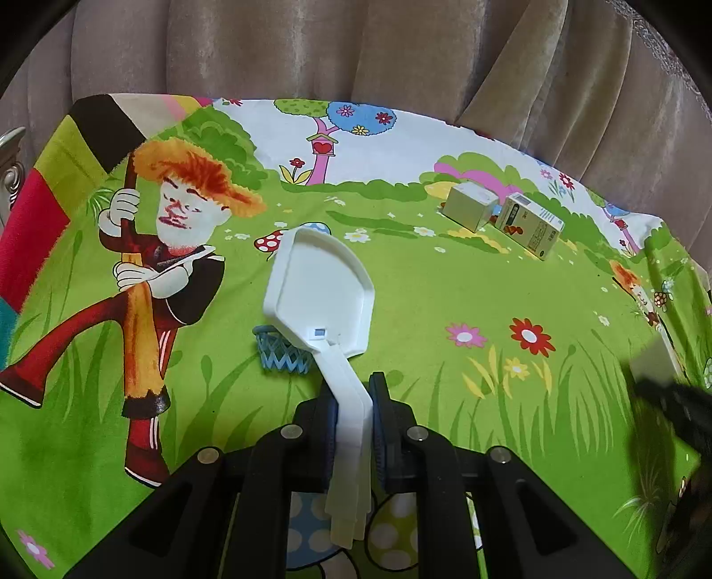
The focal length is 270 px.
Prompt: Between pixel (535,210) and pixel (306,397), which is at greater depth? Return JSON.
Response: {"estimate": "pixel (535,210)"}

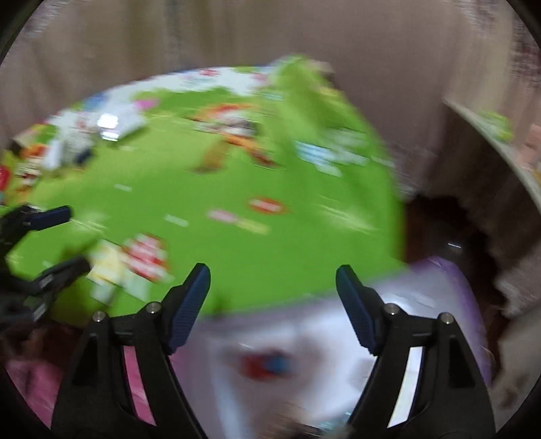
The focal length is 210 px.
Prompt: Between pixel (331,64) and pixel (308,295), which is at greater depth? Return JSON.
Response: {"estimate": "pixel (331,64)"}

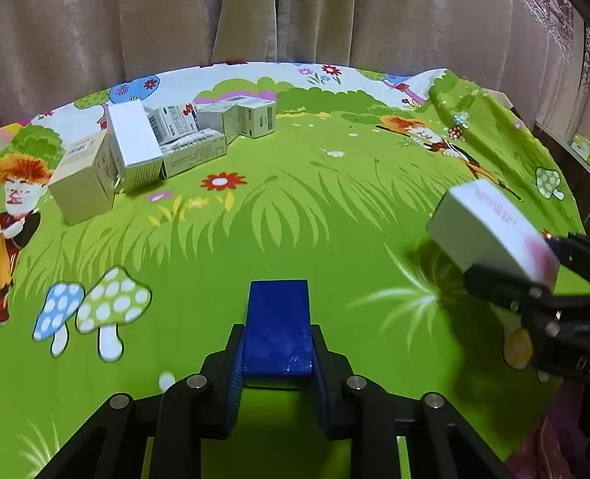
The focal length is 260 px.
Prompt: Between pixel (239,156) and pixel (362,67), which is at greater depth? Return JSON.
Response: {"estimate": "pixel (362,67)"}

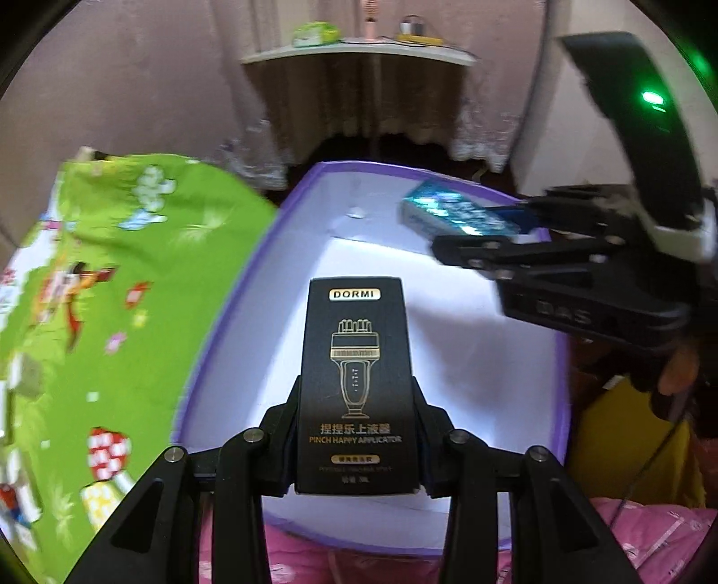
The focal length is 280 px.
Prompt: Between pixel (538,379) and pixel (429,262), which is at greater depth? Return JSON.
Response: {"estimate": "pixel (429,262)"}

